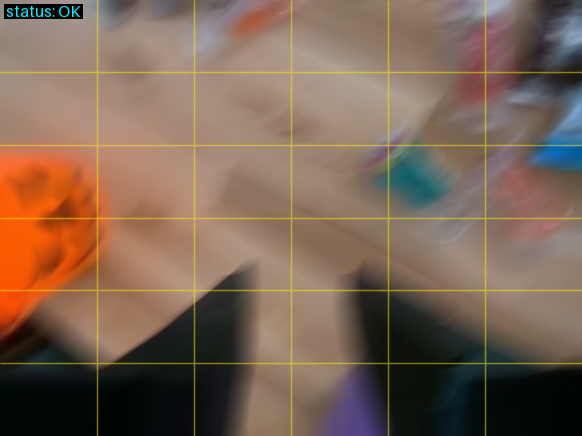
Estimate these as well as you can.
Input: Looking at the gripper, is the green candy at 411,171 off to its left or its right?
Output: right
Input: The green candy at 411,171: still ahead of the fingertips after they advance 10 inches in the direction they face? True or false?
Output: false
